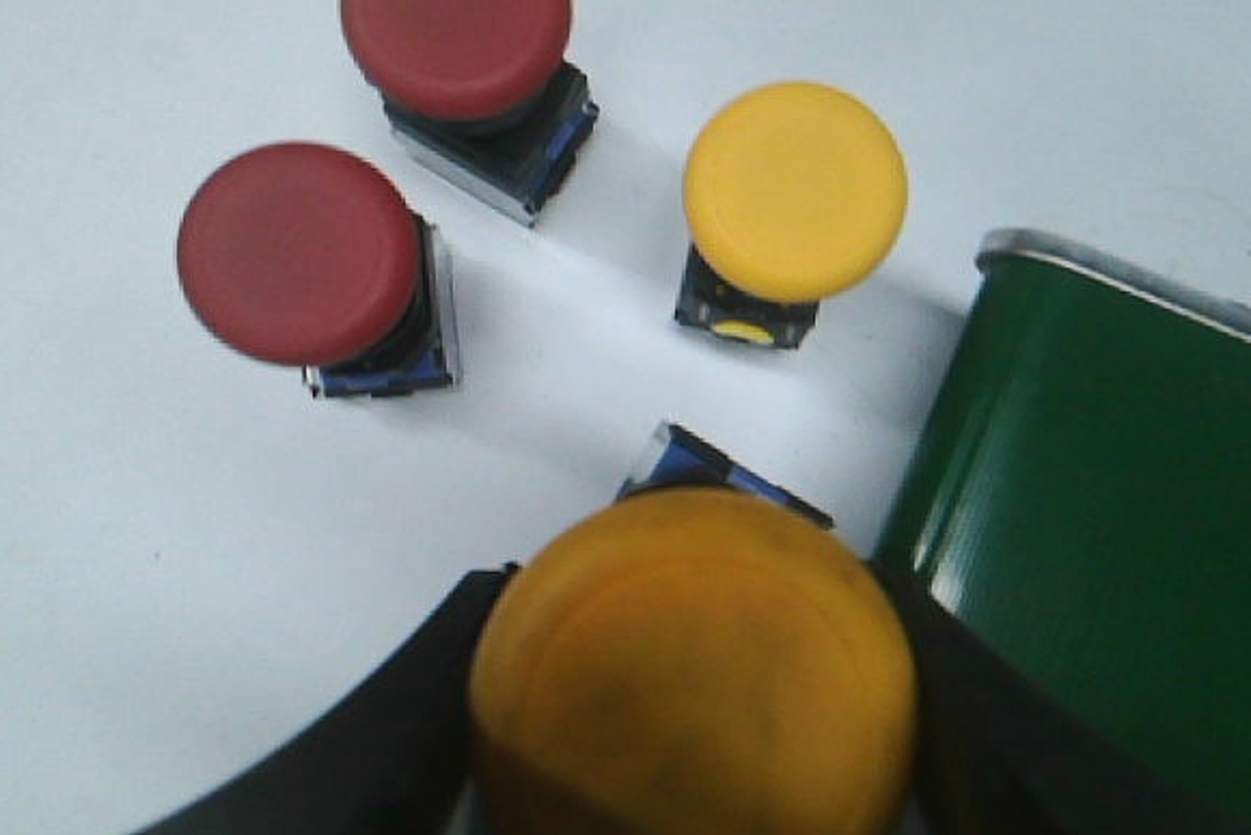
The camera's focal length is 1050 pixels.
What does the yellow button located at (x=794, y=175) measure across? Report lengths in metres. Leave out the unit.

0.038

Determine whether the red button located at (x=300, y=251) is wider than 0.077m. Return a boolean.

False

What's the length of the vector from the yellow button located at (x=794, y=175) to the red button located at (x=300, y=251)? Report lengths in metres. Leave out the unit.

0.081

